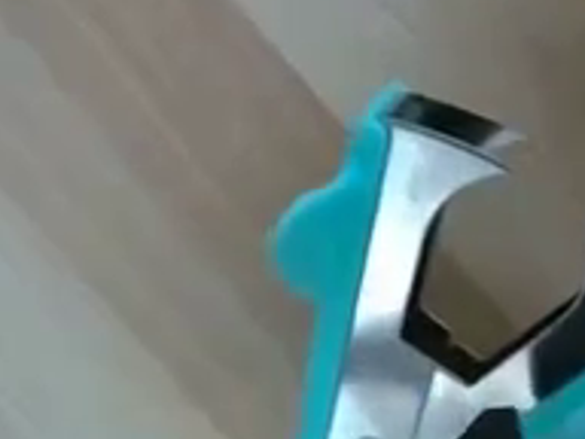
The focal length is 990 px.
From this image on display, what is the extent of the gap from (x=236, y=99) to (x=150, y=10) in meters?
0.01

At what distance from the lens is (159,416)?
14.3 cm

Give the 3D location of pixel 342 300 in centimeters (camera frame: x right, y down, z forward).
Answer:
(0.6, 0.9, 11.8)

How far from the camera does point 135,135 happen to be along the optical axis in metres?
0.13

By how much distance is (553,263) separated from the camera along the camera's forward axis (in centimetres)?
11.8

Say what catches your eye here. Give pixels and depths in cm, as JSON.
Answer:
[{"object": "blue staple remover", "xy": [379, 346], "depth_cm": 11.6}]

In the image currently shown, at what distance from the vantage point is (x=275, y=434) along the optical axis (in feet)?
0.45

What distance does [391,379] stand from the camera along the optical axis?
0.385ft

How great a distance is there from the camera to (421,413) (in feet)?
0.38

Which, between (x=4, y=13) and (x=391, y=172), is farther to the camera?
(x=4, y=13)

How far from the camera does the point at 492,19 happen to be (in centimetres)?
11.4

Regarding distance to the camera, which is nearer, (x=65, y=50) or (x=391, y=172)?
(x=391, y=172)

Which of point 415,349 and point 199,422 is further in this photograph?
point 199,422

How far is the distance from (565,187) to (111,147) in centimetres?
5.8

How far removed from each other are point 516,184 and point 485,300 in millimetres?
15

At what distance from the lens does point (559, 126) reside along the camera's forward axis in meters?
0.11

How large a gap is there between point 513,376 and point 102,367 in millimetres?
59

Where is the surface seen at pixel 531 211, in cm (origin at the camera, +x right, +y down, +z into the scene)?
(2.9, -0.1, 11.7)
